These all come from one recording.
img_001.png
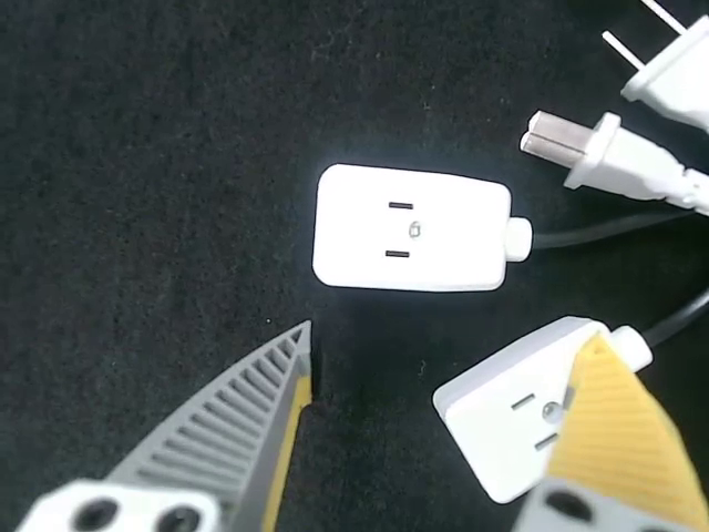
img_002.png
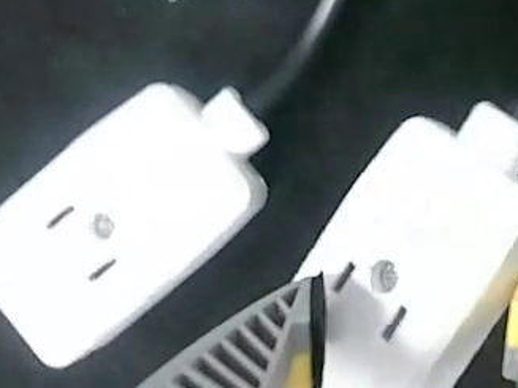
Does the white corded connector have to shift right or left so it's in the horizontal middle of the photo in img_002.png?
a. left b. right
b
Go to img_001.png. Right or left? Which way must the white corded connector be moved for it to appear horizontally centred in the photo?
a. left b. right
a
